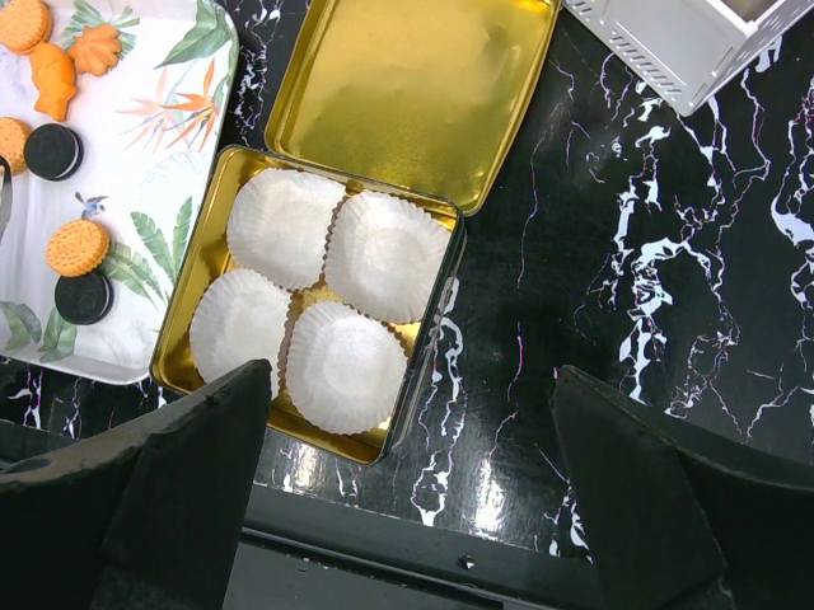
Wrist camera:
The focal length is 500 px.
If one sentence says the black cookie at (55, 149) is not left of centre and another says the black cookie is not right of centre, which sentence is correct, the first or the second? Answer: the second
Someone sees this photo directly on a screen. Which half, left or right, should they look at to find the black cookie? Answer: left
